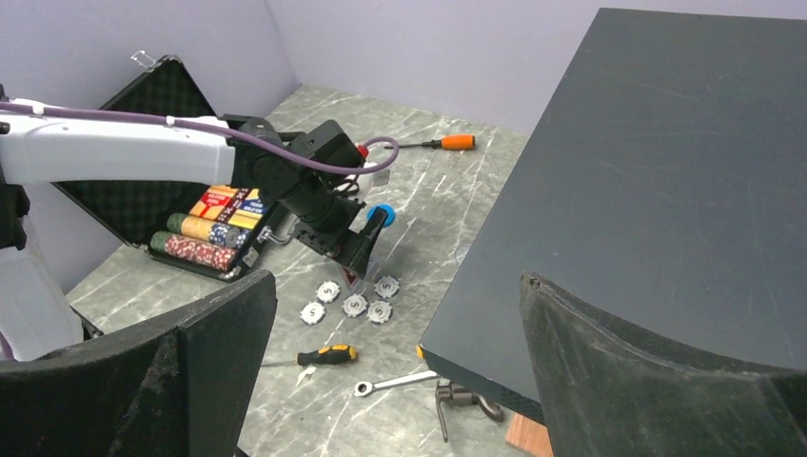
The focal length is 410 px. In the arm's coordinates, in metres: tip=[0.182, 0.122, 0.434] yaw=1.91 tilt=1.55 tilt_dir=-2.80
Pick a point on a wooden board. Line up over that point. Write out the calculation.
Wooden board: at (528, 435)
Going straight down, the gripper lands at: (436, 385)
Offset right in the image ≈ 0.072 m
Offset up in the image ≈ 0.033 m (measured parallel to the ground, though from here the point appears below the landing spot)
Image right, in the arm's axes = (cos(yaw), sin(yaw)) = (cos(1.91), sin(1.91)) = (-0.333, 0.943)
Image up, in the arm's axes = (-sin(yaw), cos(yaw)) = (-0.943, -0.333)
Move = offset right · image right + offset up · image up = 0.072 · (-0.333, 0.943) + 0.033 · (-0.943, -0.333) = (-0.055, 0.057) m
Goal = tip + move = (0.182, 0.122) + (-0.055, 0.057) = (0.127, 0.179) m
Length of the move = √((-0.055)² + 0.057²) = 0.079 m
Lined up before moving (within 0.02 m)? 0.079 ≥ 0.02, so no
